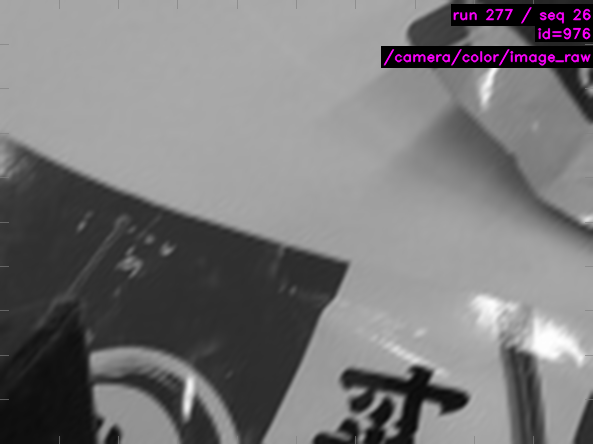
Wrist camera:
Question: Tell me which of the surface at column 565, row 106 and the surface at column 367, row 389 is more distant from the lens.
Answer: surface at column 565, row 106

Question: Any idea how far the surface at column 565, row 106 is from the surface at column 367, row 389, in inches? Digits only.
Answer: 3.5

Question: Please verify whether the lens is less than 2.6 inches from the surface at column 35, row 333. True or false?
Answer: False.

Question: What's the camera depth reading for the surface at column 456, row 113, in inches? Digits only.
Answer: 8.4

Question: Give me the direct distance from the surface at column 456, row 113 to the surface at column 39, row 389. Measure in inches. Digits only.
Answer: 6.1

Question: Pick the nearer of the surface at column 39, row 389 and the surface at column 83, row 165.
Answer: surface at column 39, row 389

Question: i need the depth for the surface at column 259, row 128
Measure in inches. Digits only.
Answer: 8.8

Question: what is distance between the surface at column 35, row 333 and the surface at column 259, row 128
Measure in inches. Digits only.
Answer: 5.6

